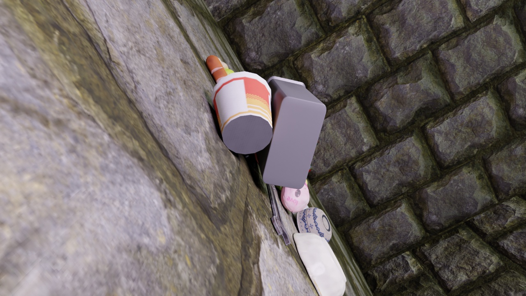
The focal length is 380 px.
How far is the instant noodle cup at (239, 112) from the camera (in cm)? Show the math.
Endpoints: (243, 71), (243, 154)
True span ≈ 16.2 cm
Apparent span = 154 - 71 = 83 px
Depth = focal length × true span / apparent span = 380 × 16.2 / 83 = 74.2 cm
